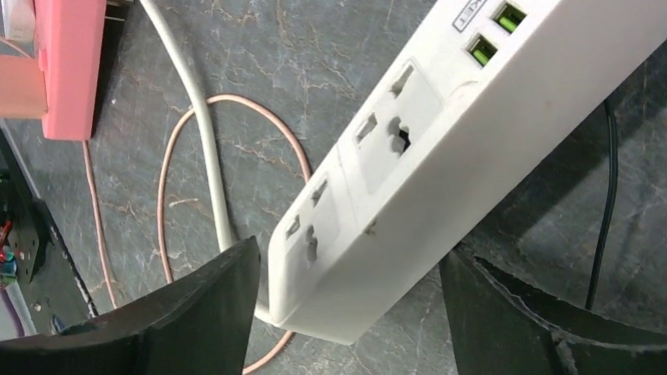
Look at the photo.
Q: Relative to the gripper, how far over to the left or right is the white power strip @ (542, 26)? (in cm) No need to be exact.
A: right by 4 centimeters
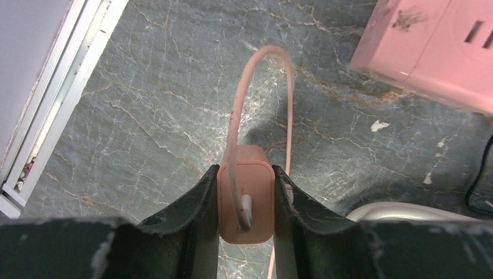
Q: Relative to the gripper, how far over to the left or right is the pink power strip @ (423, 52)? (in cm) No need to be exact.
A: right by 7 centimeters
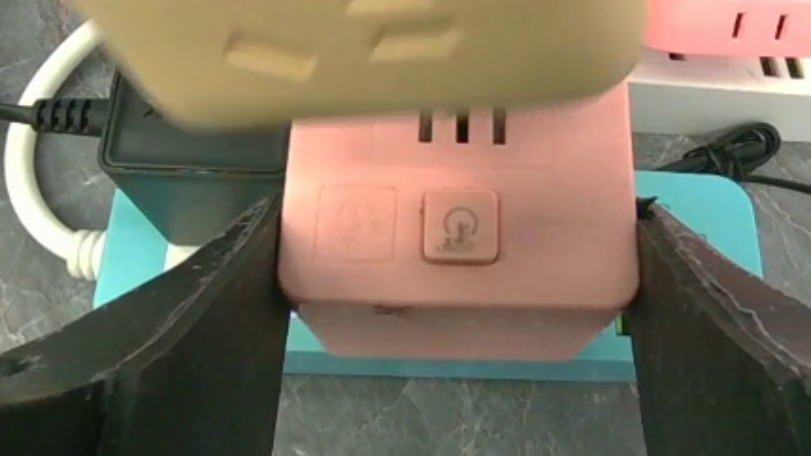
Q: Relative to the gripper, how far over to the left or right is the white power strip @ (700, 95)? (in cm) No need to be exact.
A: right by 7 centimeters
